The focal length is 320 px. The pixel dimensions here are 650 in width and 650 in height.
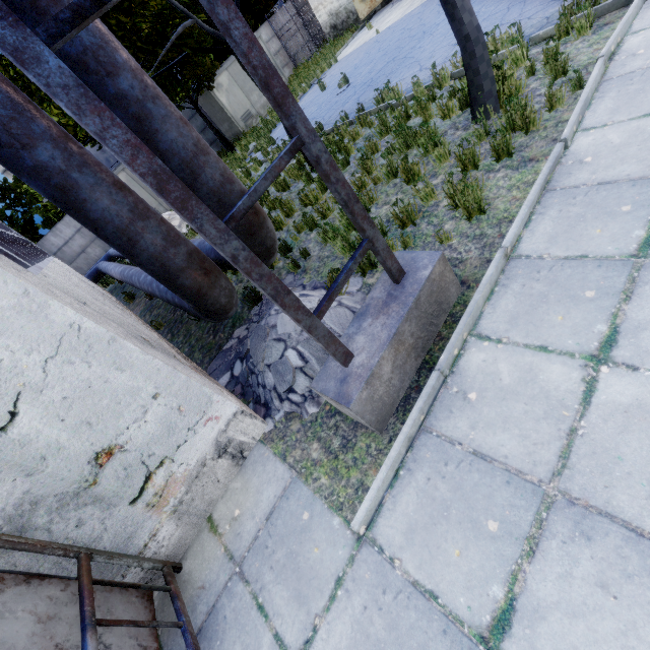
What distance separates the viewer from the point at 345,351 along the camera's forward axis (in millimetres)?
2930

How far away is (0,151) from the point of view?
103 inches

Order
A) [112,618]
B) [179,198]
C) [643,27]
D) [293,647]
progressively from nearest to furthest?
[179,198]
[293,647]
[112,618]
[643,27]

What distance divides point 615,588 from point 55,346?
13.2 ft

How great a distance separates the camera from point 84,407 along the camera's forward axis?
9.22 ft

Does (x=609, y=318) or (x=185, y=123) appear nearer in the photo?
(x=609, y=318)

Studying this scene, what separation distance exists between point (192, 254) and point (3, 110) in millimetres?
1722

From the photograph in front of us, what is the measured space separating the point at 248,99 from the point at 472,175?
2163cm

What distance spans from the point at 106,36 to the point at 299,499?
179 inches

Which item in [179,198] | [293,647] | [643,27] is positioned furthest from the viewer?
[643,27]

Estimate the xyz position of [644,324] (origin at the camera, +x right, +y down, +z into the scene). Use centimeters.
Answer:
(231, 0, 235)

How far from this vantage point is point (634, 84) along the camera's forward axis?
3795mm

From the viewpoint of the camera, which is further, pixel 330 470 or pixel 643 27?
pixel 643 27

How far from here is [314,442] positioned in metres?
3.47

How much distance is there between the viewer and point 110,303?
752 centimetres

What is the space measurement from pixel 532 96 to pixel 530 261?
3005 mm

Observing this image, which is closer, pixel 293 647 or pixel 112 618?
pixel 293 647

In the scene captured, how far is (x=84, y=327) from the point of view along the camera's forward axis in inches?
107

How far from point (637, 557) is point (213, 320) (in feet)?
14.1

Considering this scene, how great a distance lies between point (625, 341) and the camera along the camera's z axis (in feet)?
7.74

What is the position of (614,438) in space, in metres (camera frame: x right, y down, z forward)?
(1.86, 0.73, 2.08)

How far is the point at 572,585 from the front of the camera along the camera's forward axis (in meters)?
1.83

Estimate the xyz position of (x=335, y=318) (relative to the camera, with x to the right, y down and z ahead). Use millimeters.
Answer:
(138, -86, 4211)
